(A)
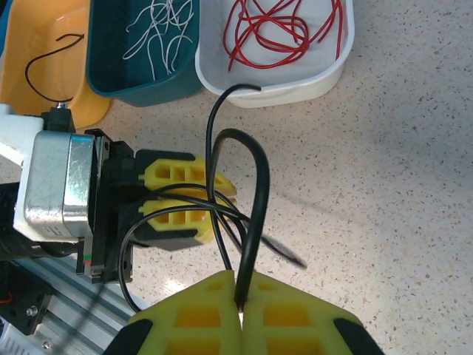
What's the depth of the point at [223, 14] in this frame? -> ~380 mm
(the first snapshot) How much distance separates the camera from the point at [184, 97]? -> ~375 mm
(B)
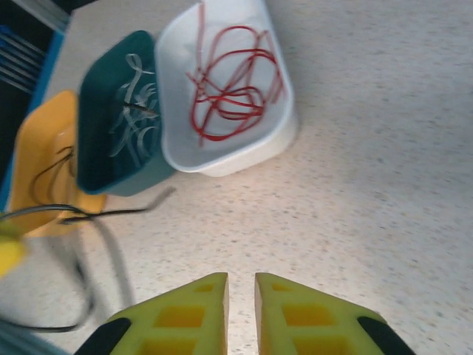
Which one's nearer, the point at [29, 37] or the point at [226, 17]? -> the point at [226, 17]
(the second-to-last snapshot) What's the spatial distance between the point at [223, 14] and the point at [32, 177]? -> ~342 mm
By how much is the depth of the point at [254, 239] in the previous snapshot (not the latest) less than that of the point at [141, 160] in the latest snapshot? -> 369 mm
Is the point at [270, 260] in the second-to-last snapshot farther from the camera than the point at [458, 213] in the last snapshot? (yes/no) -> yes
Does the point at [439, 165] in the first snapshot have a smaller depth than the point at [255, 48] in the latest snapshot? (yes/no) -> yes
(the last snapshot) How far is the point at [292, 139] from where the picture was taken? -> ~330 mm
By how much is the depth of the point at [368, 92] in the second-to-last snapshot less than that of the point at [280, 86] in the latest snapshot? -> 52 mm
